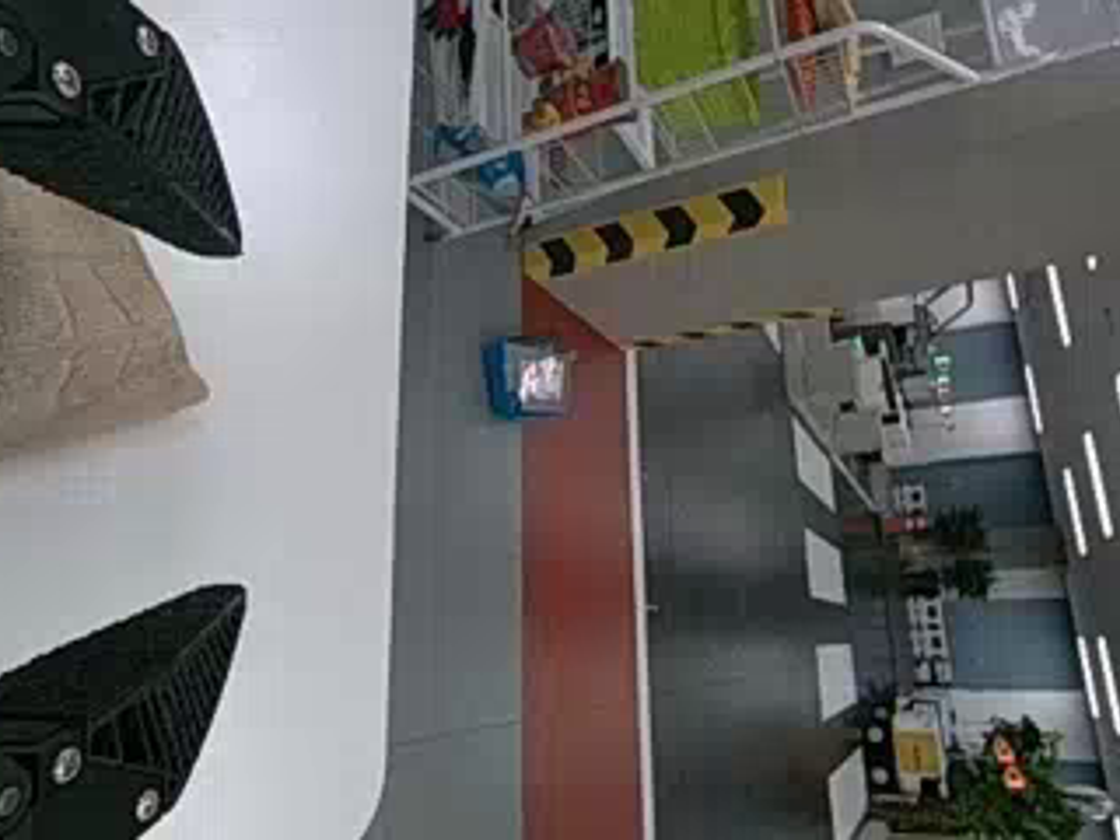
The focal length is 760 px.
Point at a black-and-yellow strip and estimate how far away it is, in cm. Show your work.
Pixel: (750, 208)
Edge pixels: (527, 261), (785, 199)
Span in the image = √((785 - 527)² + (261 - 199)²) = 265 px
Physical span ≈ 78.9 cm
Depth = focal length × physical span / span in the image = 760 × 78.9 / 265 = 226.3 cm
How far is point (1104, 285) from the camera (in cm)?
733.0
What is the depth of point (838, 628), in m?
6.84
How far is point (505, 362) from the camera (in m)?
2.04
